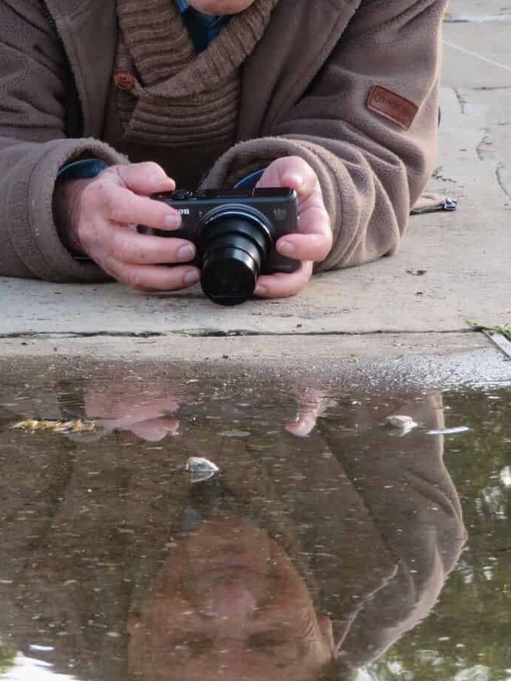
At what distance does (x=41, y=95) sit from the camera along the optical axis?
3.46m

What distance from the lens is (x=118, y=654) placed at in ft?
5.54

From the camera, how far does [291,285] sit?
10.6 ft

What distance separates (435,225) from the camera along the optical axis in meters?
4.03

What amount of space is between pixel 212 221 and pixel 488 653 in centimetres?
149

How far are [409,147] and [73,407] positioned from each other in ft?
4.35

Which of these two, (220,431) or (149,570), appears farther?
(220,431)

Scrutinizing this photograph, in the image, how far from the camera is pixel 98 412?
254cm

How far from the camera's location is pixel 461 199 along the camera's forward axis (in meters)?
4.37

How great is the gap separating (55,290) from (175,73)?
54 cm

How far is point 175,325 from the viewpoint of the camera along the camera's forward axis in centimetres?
308

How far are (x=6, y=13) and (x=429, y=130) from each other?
40.7 inches

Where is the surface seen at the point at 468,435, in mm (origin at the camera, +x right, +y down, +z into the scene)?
(321, 143, 2454)

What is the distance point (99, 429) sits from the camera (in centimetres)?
246

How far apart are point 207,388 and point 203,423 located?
195 mm

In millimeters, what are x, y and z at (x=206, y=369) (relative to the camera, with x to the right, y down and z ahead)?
(-85, 51, 2800)

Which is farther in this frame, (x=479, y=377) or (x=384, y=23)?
(x=384, y=23)

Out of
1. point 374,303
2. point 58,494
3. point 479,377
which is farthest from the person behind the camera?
point 374,303

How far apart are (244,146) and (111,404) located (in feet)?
3.00

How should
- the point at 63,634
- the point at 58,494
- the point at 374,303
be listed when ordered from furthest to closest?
1. the point at 374,303
2. the point at 58,494
3. the point at 63,634

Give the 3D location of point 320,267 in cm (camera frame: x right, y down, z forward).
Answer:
(14, -16, 348)

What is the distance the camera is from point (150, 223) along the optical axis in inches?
120

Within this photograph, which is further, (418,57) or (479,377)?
(418,57)
